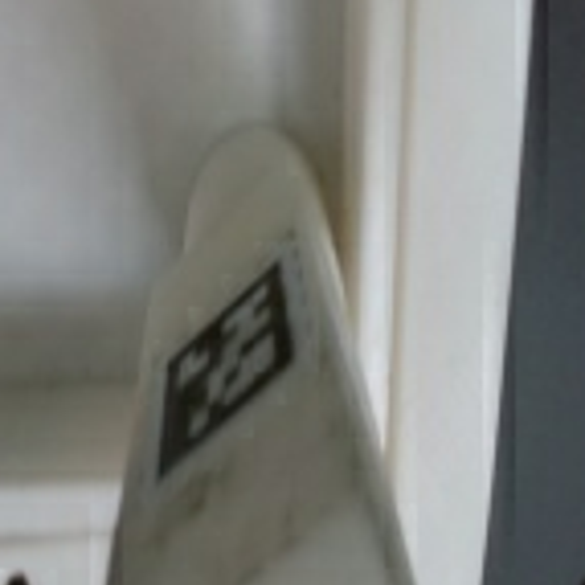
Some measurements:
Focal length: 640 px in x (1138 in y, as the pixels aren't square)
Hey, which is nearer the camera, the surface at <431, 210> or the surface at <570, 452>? surface at <431, 210>
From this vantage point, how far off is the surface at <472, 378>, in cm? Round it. 13
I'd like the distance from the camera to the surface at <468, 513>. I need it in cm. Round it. 14
